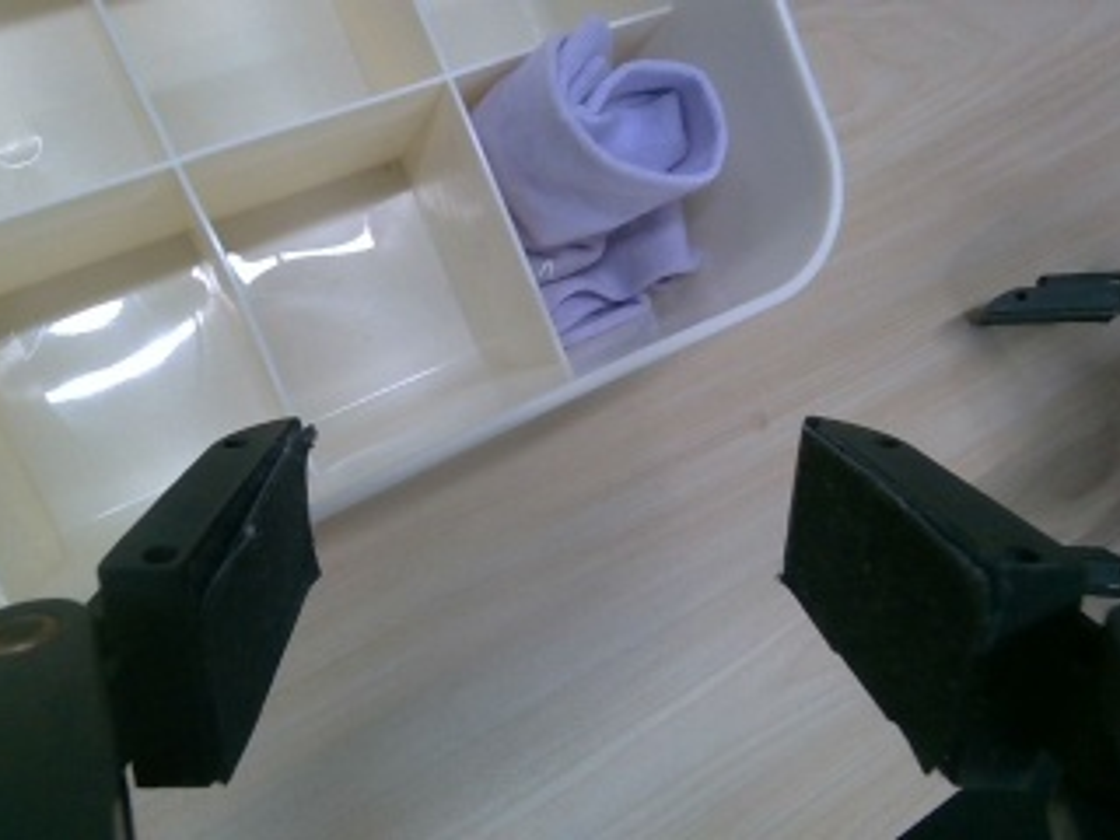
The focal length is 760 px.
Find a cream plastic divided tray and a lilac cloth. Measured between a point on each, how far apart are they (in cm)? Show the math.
Cream plastic divided tray: at (124, 229), depth ≈ 16.1 cm
Lilac cloth: at (603, 138), depth ≈ 16.3 cm
Difference in the image plane ≈ 10.5 cm
Depth difference = 16.3 - 16.1 = 0.2 cm
Total distance = sqrt(difference in the image plane^2 + depth difference^2) = sqrt(10.5^2 + 0.2^2) = 10.5 cm
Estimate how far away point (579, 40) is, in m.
0.16
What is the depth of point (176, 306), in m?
0.18
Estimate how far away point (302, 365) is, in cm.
19.3
